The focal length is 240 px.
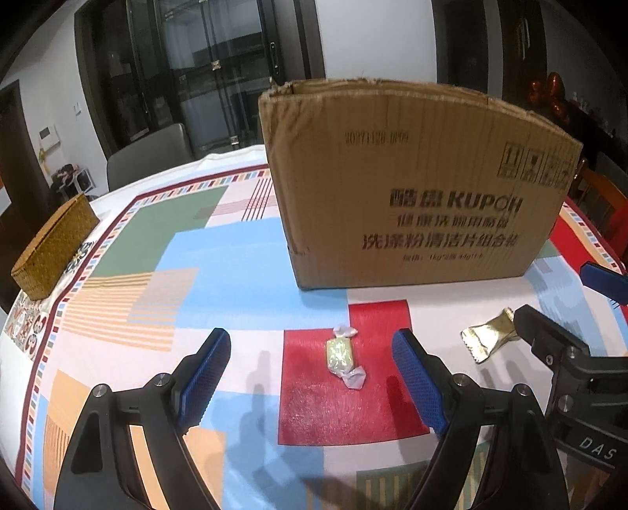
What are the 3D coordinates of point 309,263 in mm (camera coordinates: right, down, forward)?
(-2, -2, 176)

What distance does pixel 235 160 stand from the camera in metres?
0.478

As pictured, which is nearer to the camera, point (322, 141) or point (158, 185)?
point (322, 141)

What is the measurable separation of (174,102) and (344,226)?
156.9cm

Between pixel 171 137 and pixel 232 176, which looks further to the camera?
pixel 171 137

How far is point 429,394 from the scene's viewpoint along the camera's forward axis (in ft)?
0.228

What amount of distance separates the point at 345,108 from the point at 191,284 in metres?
0.212

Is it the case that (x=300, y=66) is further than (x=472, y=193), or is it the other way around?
(x=300, y=66)

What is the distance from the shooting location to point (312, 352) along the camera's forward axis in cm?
16.4

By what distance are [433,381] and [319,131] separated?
11.8cm

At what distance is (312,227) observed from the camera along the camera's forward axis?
15.1 cm

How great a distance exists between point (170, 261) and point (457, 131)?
0.303 metres

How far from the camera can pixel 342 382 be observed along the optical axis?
147 mm

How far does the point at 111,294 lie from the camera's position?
233 millimetres

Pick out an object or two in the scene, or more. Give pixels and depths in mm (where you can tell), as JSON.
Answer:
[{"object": "printed cardboard box", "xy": [412, 188], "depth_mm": 124}, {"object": "gold foil-wrapped snack", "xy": [489, 338], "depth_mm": 141}, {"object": "small green twist-wrapped candy", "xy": [340, 353], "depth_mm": 153}, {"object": "patterned tablecloth", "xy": [130, 275], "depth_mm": 253}, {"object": "woven straw box", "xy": [55, 247]}]

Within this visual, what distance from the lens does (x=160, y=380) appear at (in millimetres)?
67

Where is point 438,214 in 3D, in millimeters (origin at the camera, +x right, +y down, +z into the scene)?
(80, -33, 135)

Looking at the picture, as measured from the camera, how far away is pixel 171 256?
10.43 inches
